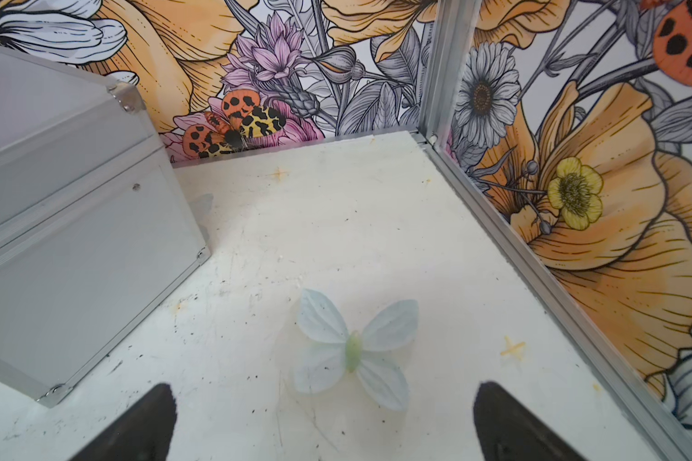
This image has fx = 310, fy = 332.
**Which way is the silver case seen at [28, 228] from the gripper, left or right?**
Left.

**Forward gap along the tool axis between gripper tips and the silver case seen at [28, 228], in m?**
0.096 meters.

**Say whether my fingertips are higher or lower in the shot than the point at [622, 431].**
Higher.

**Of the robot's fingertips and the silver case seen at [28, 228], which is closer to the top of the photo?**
The silver case seen at [28, 228].

